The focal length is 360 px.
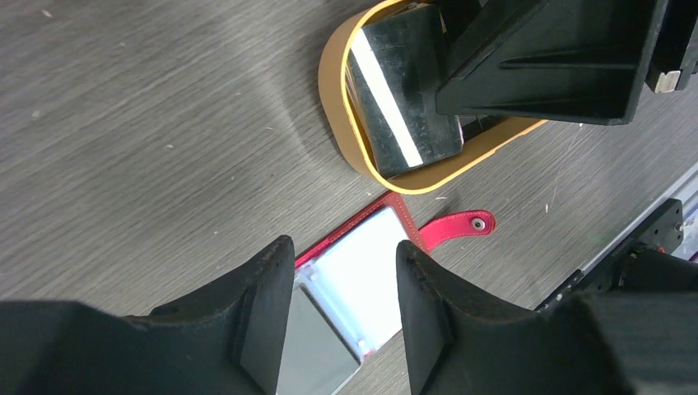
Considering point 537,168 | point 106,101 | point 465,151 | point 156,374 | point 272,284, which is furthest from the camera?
point 537,168

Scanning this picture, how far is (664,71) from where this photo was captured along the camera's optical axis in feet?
0.438

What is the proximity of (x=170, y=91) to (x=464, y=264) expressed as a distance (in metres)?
0.244

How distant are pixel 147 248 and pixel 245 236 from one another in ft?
0.168

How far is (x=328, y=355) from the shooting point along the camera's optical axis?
0.786 feet

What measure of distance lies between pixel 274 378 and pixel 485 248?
235 mm

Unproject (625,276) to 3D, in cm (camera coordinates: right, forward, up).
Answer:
(29.6, 37.6, -8.2)

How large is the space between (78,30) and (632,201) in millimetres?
486

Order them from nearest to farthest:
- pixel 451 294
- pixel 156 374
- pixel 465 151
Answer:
pixel 156 374
pixel 451 294
pixel 465 151

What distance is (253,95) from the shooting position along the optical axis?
19.1 cm

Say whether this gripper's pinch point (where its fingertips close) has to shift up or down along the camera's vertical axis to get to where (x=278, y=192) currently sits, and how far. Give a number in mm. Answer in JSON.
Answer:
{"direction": "up", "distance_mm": 22}

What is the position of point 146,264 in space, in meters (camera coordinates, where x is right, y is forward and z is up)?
(-0.109, 0.190, -0.035)

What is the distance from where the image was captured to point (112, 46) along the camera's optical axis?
160mm

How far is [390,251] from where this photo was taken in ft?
0.807

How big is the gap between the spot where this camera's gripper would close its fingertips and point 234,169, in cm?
8.5

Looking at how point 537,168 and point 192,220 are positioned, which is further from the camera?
point 537,168

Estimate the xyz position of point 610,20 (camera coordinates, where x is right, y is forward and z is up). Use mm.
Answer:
(99, 133, 68)

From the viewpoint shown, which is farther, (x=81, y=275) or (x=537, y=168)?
(x=537, y=168)

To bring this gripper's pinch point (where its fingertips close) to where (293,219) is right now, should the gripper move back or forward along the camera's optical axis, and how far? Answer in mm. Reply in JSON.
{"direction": "forward", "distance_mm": 70}

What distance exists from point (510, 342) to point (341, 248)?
18.6cm

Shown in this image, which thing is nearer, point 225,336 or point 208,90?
point 225,336

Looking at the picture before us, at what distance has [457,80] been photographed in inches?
6.61

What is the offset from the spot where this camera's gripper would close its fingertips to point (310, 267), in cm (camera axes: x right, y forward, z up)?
(-2.2, 7.6, -2.5)

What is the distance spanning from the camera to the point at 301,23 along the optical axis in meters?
0.192

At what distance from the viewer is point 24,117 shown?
15.4 centimetres

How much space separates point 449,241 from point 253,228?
0.153 metres

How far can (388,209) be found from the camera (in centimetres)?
23.7
